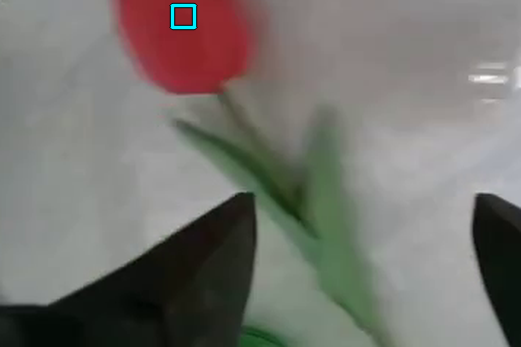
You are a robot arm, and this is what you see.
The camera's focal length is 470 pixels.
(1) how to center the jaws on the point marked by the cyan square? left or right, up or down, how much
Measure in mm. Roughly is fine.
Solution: Slide 50 millimetres to the left and 41 millimetres up.
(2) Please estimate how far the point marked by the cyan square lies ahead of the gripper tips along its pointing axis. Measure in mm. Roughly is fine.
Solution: 41 millimetres or so.
